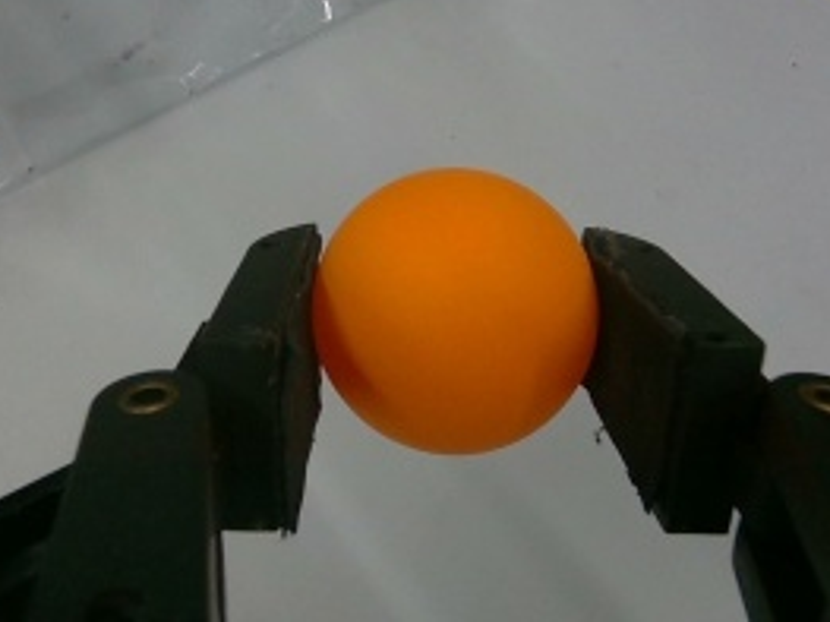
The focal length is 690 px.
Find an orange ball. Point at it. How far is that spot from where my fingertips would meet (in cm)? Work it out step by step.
Where the fingertips would meet: at (447, 282), depth ≈ 11.2 cm
Orange ball: at (456, 298), depth ≈ 7.7 cm
Ahead = object depth - fingertip depth = 7.7 - 11.2 = -3.5 cm
Right of the fingertips ≈ -0.2 cm
Down from the fingertips ≈ 0.0 cm
Straight-line distance = √(ahead² + right² + down²) = √((-3.5)² + (-0.2)² + 0.0²) = 3.5 cm
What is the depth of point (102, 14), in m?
0.284
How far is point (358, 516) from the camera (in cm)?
18.9
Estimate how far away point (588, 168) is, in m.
0.251
